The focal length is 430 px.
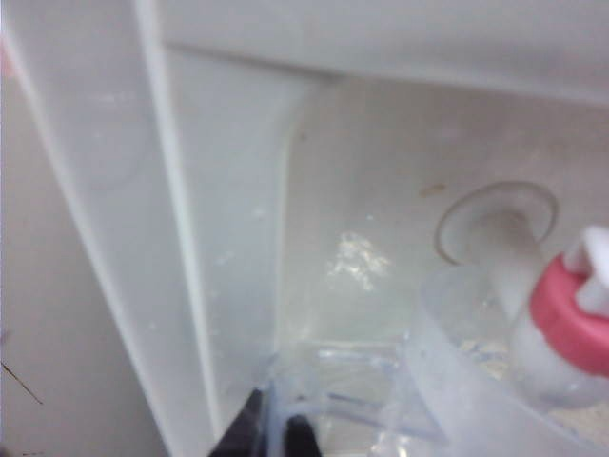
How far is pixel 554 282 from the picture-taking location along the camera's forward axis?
3.38 inches

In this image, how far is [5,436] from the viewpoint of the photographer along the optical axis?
209mm

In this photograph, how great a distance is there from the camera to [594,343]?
7.4 cm

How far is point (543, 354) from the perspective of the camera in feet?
0.284
